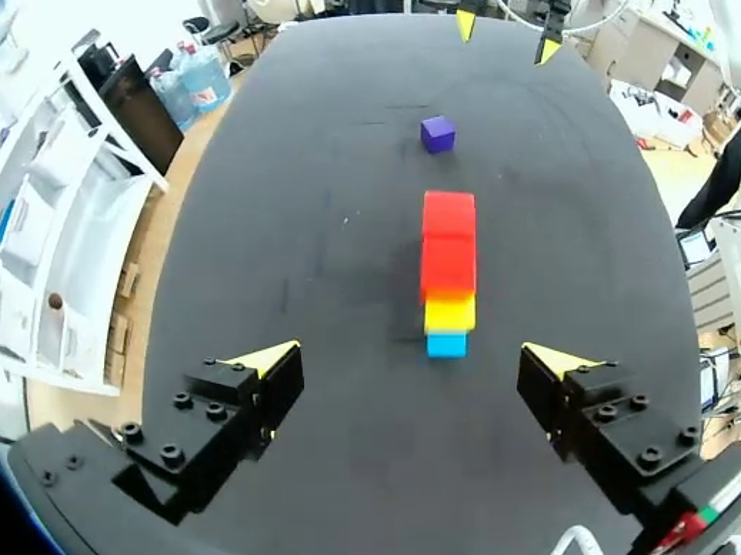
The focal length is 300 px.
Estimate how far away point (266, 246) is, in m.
0.300
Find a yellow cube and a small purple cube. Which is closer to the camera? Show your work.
Yellow cube: pixel (450, 316), depth ≈ 18.4 cm
Small purple cube: pixel (439, 131), depth ≈ 33.0 cm
Depths: 18.4 < 33.0
Answer: yellow cube
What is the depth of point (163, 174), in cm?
132.5
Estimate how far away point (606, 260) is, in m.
0.293
